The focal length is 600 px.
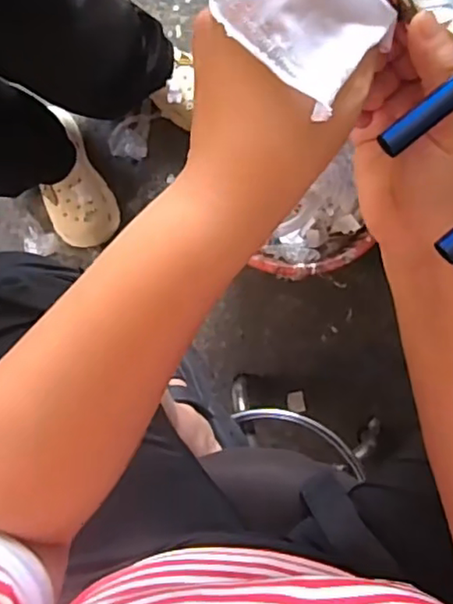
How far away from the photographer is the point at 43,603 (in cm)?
27.8

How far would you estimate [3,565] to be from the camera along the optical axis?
0.263 meters

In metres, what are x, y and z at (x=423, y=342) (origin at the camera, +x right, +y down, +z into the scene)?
(0.108, 0.022, 0.327)

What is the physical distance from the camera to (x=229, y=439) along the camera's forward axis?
843 mm

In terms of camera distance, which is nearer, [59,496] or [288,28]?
[288,28]

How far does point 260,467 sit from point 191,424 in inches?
8.58

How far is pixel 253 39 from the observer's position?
0.218m

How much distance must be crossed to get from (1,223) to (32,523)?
3.027 ft

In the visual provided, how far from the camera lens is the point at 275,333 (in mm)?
1054

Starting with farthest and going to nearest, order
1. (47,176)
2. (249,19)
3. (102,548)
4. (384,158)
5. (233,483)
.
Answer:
(47,176), (233,483), (102,548), (384,158), (249,19)

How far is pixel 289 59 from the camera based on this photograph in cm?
22.0

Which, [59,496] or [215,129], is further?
[59,496]

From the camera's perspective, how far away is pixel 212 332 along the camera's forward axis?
106.3 centimetres

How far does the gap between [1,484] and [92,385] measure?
0.060m

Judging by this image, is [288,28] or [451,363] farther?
[451,363]

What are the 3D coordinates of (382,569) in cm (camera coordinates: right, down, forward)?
(10.7, 18.2, 42.0)

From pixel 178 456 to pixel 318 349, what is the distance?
55.3 centimetres

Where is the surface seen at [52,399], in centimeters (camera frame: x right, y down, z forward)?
(-7.3, 4.1, 25.8)

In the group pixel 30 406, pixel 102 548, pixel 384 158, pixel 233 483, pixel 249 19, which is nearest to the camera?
pixel 249 19

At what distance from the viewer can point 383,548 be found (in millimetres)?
425

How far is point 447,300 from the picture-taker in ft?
1.000

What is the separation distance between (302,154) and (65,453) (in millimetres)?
162

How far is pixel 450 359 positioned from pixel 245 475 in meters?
0.301
